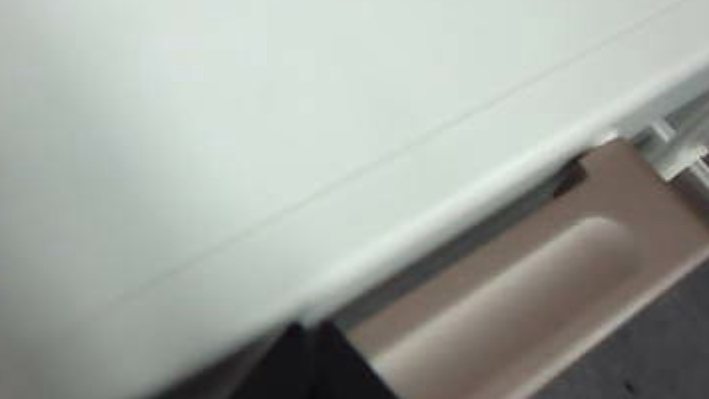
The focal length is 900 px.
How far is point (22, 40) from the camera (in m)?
0.132
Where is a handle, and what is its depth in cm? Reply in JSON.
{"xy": [465, 348], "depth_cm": 13.4}
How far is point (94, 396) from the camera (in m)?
0.109
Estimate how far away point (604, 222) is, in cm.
15.2
